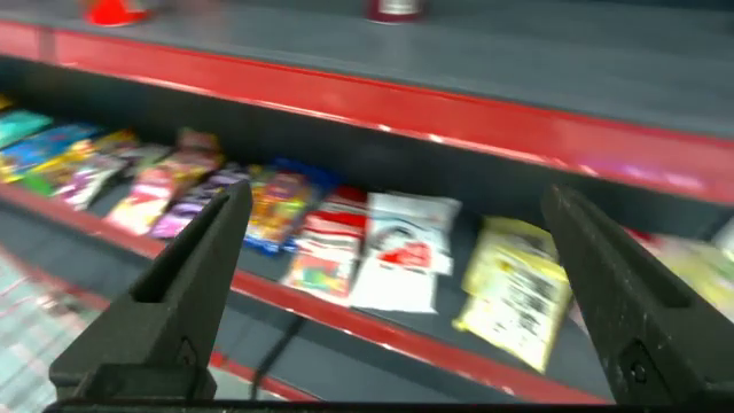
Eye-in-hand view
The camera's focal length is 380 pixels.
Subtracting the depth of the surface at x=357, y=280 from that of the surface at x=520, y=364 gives -9.1 cm.
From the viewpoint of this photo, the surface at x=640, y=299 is 7.8 cm away.
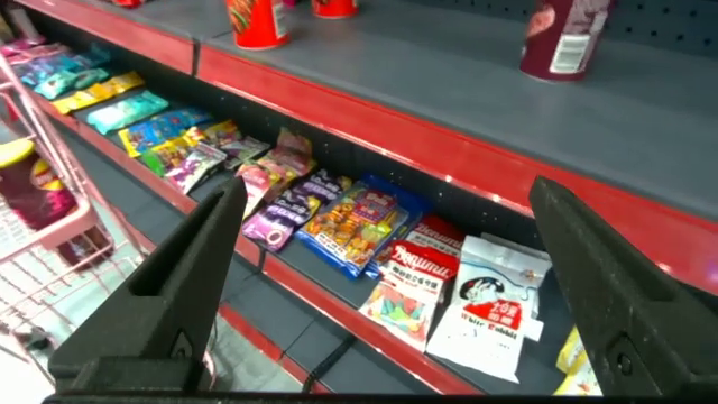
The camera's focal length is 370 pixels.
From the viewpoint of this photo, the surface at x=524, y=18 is 48.7 cm away.
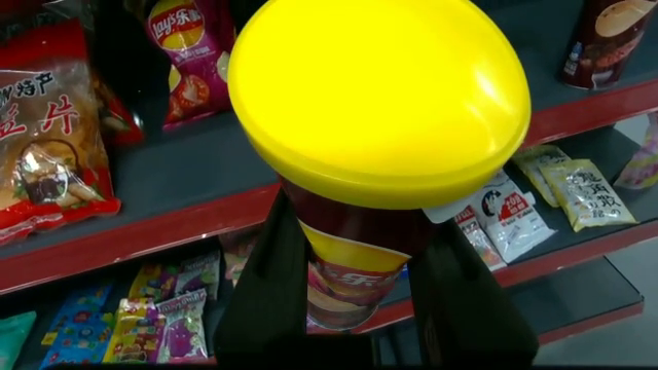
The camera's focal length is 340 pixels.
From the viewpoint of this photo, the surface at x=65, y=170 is 35.4 cm away.
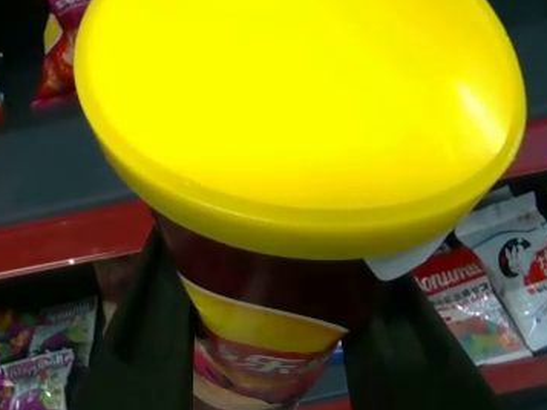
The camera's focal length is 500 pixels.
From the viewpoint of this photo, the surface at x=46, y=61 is 46.6 cm away.
